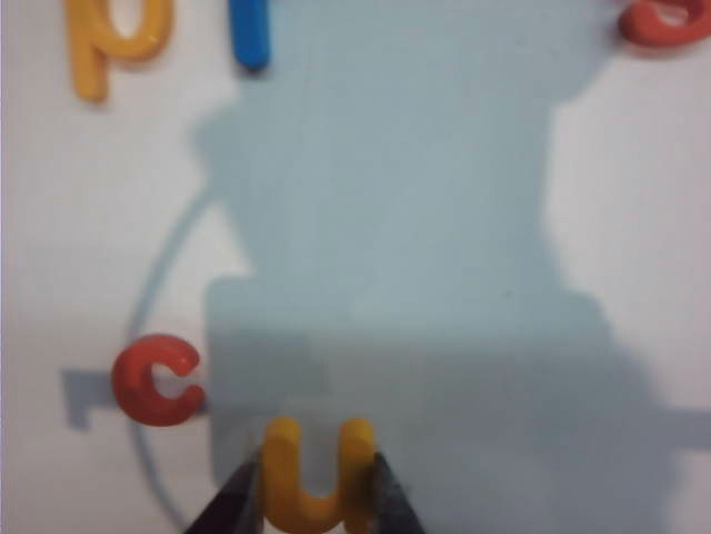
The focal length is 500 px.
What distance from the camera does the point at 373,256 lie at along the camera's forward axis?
0.393 feet

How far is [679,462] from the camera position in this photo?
0.125m

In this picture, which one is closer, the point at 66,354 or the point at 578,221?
the point at 578,221

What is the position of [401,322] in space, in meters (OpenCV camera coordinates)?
(0.010, 0.014, 0.123)

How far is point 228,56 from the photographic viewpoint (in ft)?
0.367

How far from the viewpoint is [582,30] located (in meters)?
0.104

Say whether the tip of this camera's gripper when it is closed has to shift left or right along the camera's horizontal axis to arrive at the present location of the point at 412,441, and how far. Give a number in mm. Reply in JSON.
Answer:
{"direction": "right", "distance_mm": 22}

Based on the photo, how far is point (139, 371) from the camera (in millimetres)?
131

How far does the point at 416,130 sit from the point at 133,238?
0.240 ft

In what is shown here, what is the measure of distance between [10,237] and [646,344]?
157mm

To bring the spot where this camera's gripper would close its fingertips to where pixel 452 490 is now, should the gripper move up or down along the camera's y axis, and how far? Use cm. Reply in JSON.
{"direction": "down", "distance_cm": 2.2}

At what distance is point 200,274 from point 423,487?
0.263 feet

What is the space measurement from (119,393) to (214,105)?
7.7 cm

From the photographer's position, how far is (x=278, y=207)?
11.9cm

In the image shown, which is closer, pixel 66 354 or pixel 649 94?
pixel 649 94

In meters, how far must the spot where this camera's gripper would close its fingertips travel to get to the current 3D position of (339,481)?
0.007

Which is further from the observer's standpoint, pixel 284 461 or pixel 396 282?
pixel 396 282

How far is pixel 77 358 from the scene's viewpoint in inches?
5.32

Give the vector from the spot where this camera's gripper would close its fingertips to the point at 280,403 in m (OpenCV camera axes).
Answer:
(-0.012, -0.001, 0.036)

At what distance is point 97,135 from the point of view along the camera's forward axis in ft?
0.391

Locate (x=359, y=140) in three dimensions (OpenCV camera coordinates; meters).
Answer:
(-0.001, -0.028, 0.113)

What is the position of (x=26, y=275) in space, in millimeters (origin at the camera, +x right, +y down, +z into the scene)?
(-86, 3, 130)

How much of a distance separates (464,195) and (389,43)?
0.036m

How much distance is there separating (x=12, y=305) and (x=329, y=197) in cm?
8.9

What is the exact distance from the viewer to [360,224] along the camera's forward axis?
0.118m
